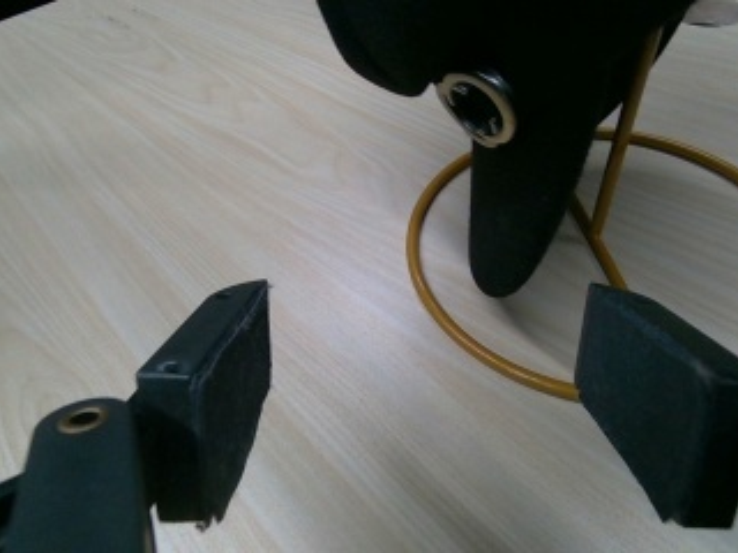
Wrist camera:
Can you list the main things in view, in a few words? wire stand, dark tapered object, gripper jaws, wood-grain surface
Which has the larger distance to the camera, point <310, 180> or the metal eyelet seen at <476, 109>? Point <310, 180>.
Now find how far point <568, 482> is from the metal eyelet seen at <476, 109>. Approx. 0.116 metres.
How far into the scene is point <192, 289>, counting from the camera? Approx. 0.226 metres.
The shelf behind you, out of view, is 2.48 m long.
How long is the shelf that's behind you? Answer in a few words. 2.48 m
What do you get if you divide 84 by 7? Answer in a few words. 12
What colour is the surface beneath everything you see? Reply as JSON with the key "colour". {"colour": "light beige"}
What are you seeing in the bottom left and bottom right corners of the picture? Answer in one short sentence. They are the jaws of your own gripper.
